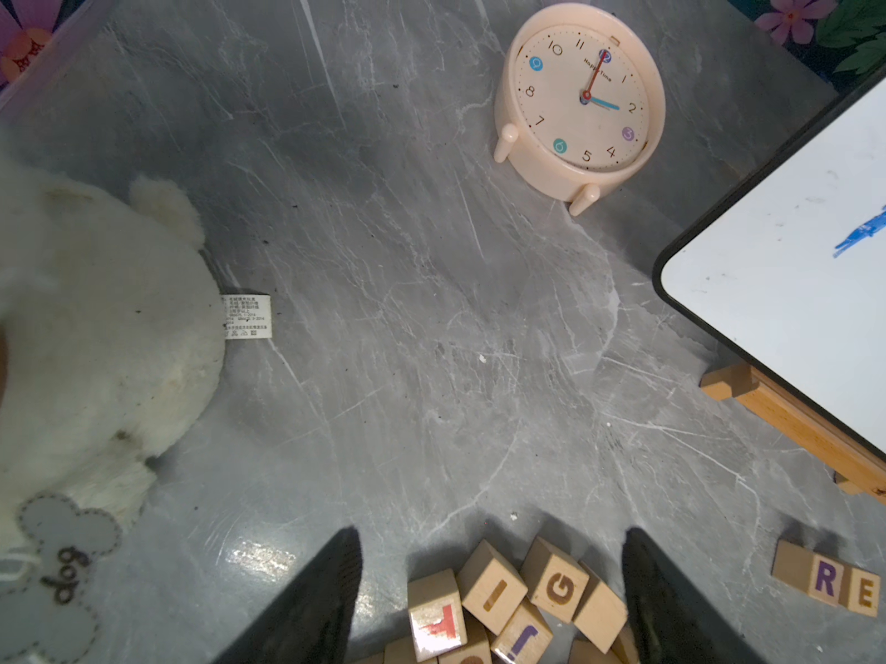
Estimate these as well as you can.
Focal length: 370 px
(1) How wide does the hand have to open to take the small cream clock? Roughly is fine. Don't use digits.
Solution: Twelve centimetres.
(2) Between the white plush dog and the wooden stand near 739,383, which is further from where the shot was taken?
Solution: The wooden stand.
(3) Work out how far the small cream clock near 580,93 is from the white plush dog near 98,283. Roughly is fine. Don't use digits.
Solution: Twenty-eight centimetres.
